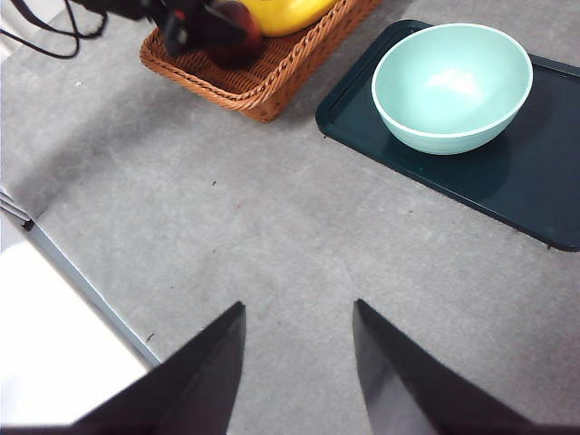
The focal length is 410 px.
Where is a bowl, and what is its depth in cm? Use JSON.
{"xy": [449, 86], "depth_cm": 37.8}
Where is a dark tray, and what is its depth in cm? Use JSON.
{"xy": [520, 178], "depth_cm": 33.1}
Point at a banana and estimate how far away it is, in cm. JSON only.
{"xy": [278, 17], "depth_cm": 44.6}
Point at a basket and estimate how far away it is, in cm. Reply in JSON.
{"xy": [258, 91], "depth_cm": 37.2}
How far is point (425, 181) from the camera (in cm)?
35.1
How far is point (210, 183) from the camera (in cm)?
41.9
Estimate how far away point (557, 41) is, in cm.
38.7
